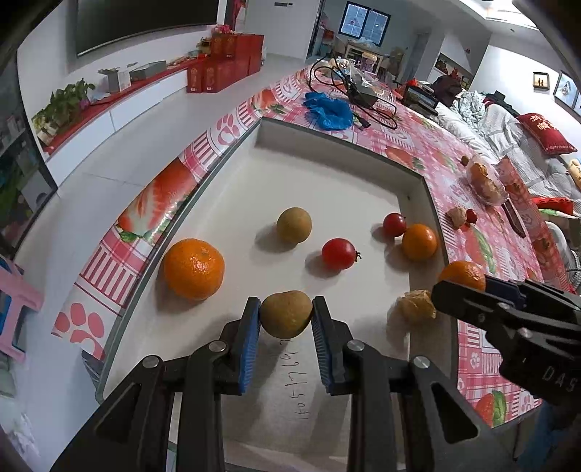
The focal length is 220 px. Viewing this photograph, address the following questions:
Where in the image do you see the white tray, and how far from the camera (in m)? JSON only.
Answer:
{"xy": [327, 145], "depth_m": 0.230}

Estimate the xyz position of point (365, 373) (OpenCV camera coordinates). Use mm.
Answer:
(27, 42, 62)

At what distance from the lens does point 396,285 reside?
0.169m

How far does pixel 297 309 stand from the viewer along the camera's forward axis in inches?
4.14

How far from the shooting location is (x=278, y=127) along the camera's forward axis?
22.6 centimetres

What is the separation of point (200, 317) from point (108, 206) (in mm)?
1046

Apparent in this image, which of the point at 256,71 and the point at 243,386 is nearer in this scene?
the point at 243,386

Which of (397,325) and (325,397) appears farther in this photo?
(397,325)

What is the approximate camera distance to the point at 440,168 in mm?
334

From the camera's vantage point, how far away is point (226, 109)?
4.721 ft

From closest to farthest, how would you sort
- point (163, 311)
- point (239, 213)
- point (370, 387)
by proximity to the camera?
point (370, 387), point (163, 311), point (239, 213)

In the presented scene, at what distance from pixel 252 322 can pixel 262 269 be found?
6.3 centimetres

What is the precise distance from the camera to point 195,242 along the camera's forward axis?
125 millimetres

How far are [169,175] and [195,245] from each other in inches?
3.16

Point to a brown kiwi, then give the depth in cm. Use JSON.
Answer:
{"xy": [286, 314], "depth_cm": 10.4}

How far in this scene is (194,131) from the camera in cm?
119.2

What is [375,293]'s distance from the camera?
16.1 cm

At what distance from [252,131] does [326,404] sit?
0.247m

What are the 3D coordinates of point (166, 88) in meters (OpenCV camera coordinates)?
(-0.979, -1.323, 1.300)

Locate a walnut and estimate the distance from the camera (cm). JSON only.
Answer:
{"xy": [416, 307], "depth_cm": 14.3}
